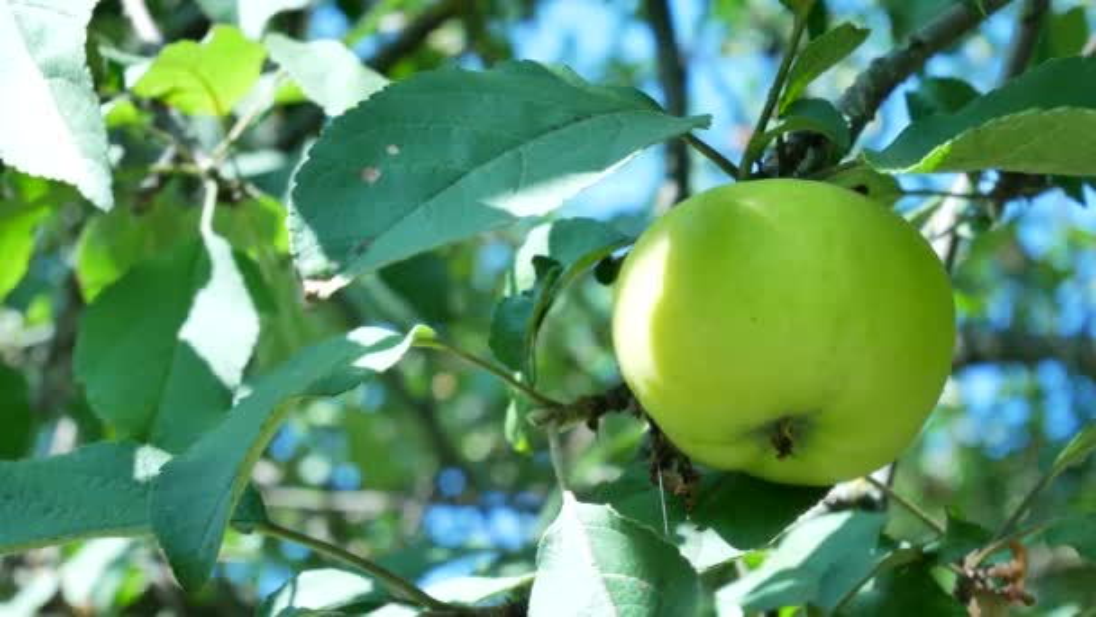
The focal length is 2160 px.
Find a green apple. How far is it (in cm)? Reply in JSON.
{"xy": [783, 329], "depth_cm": 41.1}
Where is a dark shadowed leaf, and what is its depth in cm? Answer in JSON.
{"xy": [246, 439], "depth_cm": 42.6}
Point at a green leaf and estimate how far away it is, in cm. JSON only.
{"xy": [456, 163], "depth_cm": 42.6}
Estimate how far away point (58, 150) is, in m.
0.44
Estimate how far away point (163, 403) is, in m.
0.57
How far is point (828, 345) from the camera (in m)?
0.41
